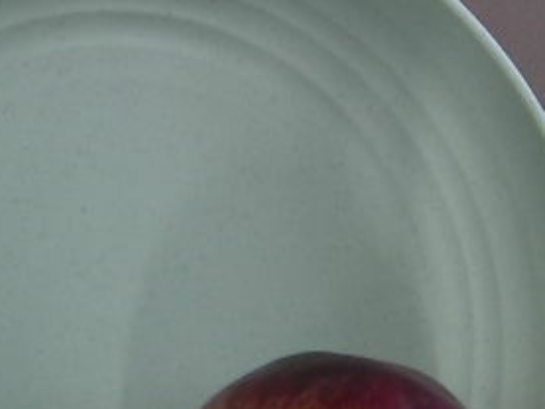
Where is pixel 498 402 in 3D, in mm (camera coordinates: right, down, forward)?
(54, 47, 232)

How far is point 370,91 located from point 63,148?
0.078 metres

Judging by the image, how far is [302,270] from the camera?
233 millimetres

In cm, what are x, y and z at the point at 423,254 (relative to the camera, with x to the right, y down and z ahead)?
(3.8, 1.2, 23.5)

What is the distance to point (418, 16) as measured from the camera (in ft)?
0.724

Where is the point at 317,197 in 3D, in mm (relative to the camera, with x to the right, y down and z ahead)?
(11, -2, 233)

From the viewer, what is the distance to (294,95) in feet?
0.758

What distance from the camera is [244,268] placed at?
0.230 metres

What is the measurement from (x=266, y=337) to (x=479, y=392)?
5.3 centimetres

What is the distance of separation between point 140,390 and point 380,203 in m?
0.075

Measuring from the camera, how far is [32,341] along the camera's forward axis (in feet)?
0.723

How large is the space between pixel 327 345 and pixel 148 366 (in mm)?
45

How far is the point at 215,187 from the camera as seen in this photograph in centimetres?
22.9

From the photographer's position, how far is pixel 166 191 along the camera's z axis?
22.7cm

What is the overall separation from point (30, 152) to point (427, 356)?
111mm

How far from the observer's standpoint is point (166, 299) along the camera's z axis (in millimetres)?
227

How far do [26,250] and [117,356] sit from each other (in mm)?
34

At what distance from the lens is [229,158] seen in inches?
9.05
